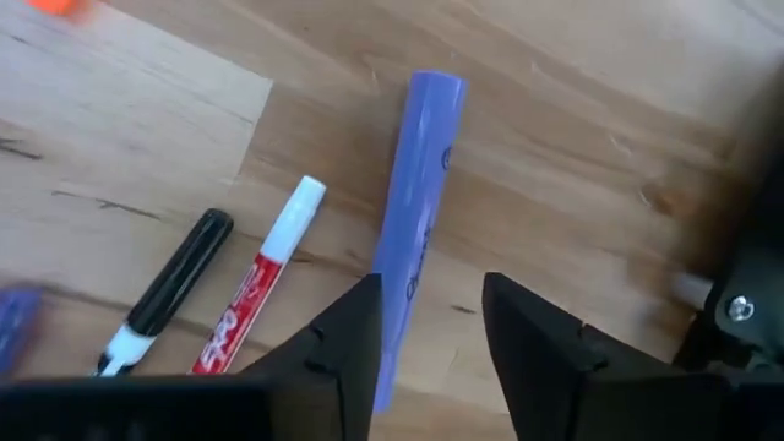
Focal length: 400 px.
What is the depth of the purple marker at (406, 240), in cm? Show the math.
True span ≈ 1.5 cm
Edge pixels: (381, 235), (426, 245)
Apparent span = √((426 - 381)² + (245 - 235)²) = 46 px
Depth = focal length × true span / apparent span = 400 × 1.5 / 46 = 13.0 cm
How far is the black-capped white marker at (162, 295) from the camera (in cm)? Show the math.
True span ≈ 1.1 cm
Edge pixels: (150, 286), (178, 307)
Apparent span = √((178 - 150)² + (307 - 286)²) = 35 px
Depth = focal length × true span / apparent span = 400 × 1.1 / 35 = 12.6 cm
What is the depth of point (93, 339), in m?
0.133
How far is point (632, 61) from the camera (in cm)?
15.3
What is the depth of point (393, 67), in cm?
13.7
